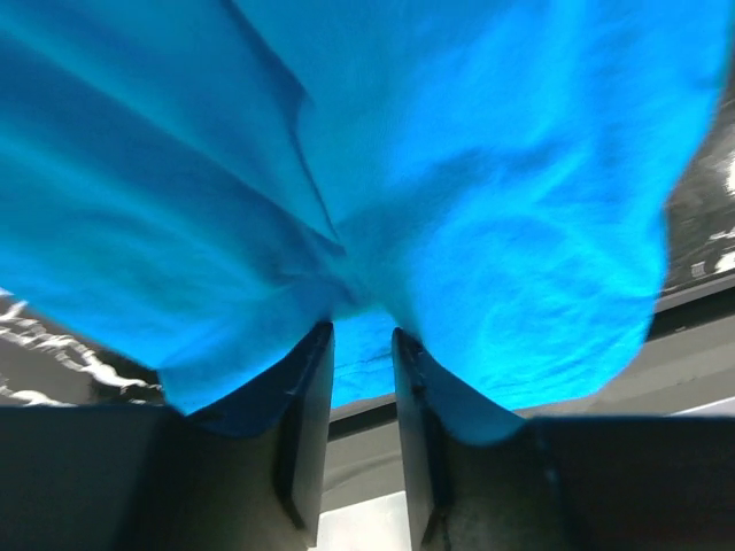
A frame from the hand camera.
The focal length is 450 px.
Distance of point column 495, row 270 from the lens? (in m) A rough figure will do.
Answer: From the viewpoint of this photo, point column 495, row 270 is 0.13m away.
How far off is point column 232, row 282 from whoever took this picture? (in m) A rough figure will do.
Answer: The distance from the camera to point column 232, row 282 is 0.13m.
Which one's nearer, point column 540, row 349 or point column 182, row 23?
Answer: Comparing how far point column 540, row 349 and point column 182, row 23 are from the camera, the nearer is point column 182, row 23.
